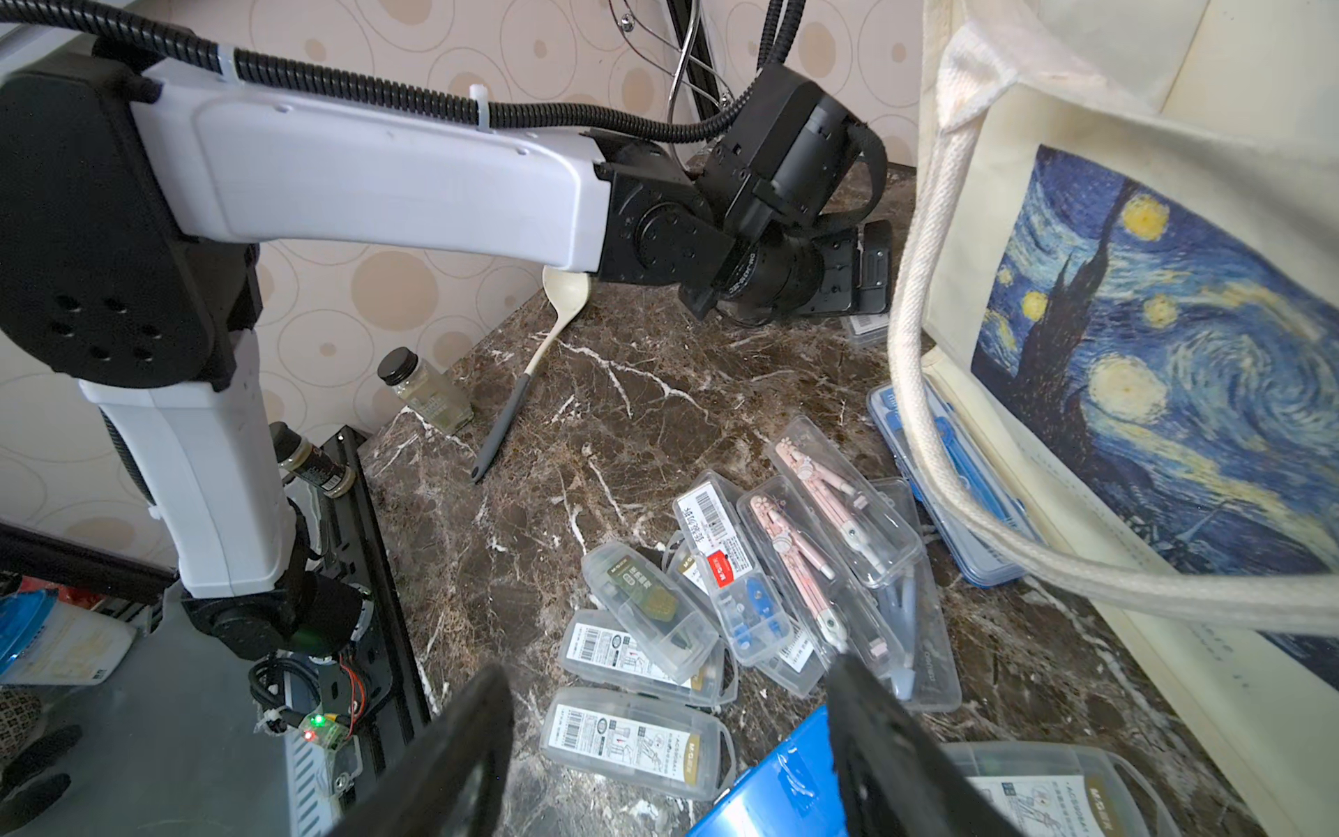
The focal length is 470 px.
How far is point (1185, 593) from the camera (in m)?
0.12
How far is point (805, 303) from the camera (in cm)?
37.2
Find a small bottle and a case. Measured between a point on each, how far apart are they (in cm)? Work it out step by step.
Small bottle: at (420, 385), depth ≈ 52.6 cm
Case: at (648, 742), depth ≈ 30.5 cm
Difference in the image plane ≈ 35.1 cm
Depth difference = 52.6 − 30.5 = 22.1 cm
Distance = √(difference in the image plane² + depth difference²) = √(35.1² + 22.1²) = 41.5 cm
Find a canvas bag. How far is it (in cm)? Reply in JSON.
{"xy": [1039, 132], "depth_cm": 20.1}
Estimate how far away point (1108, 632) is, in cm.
26.9
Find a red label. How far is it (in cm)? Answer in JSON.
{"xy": [722, 570], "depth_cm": 32.9}
